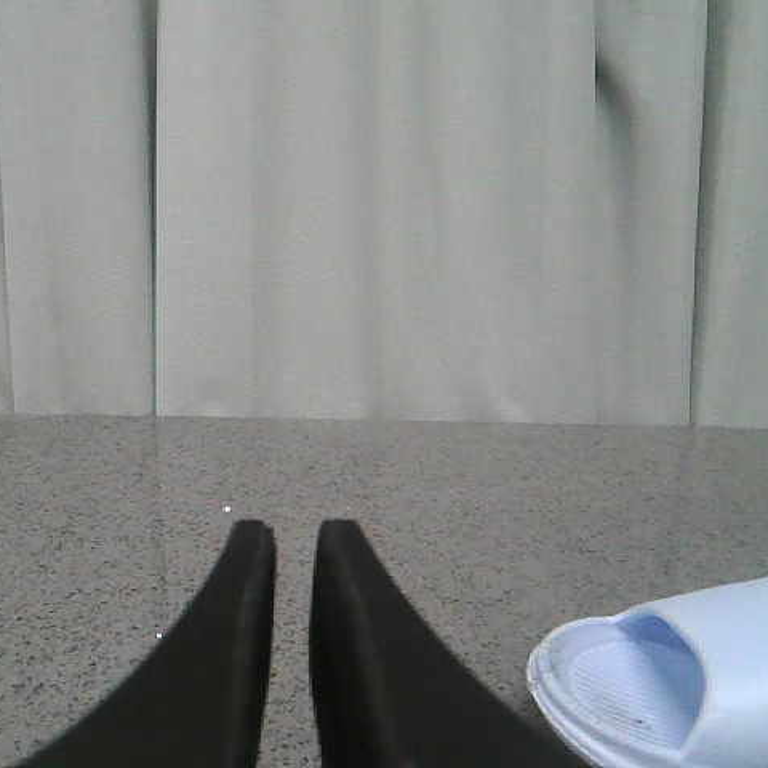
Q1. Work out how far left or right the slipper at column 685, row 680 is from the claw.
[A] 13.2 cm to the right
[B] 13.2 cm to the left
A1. [A] 13.2 cm to the right

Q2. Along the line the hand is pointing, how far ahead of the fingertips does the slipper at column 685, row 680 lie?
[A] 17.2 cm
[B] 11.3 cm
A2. [B] 11.3 cm

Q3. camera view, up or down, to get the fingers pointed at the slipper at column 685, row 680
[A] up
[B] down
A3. [B] down

